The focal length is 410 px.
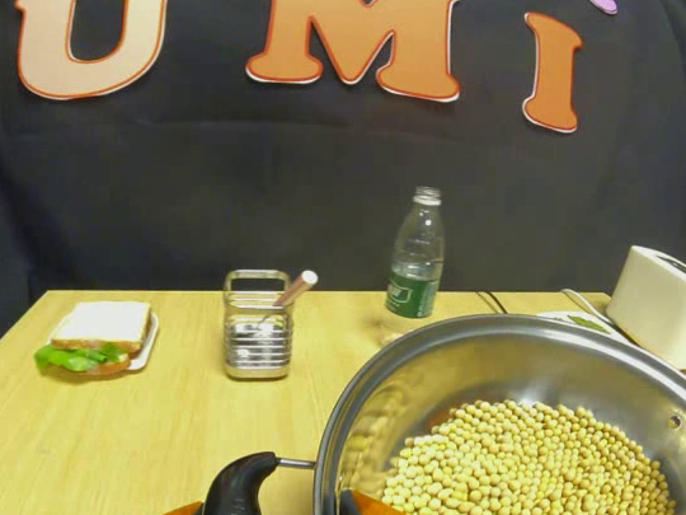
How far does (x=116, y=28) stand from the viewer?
19.90 inches

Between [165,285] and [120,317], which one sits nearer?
[120,317]

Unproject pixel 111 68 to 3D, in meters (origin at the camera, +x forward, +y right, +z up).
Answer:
(0.537, -0.364, 0.382)

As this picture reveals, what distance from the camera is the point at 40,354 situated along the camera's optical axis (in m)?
0.348

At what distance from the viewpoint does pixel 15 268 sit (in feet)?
2.089

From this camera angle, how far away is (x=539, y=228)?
0.816 metres

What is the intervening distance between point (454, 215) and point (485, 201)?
7.6 cm

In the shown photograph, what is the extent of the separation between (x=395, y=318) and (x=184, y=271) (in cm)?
42.4

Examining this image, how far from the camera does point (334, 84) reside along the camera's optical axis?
633 mm

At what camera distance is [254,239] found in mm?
723

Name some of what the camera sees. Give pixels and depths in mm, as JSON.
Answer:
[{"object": "steel pot", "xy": [539, 374], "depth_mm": 255}, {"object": "wooden table", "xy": [56, 463], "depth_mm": 248}, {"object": "plate", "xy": [149, 340], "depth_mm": 454}]

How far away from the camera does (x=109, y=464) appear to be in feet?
0.878

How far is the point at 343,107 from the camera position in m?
0.652

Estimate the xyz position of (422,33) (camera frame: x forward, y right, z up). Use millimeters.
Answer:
(615, 160, 452)

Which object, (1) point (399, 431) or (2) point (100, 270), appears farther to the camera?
(2) point (100, 270)

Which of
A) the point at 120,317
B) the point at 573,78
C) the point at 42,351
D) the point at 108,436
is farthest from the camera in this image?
the point at 573,78

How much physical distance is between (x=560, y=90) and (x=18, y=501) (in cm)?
107.8

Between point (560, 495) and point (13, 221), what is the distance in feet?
3.010
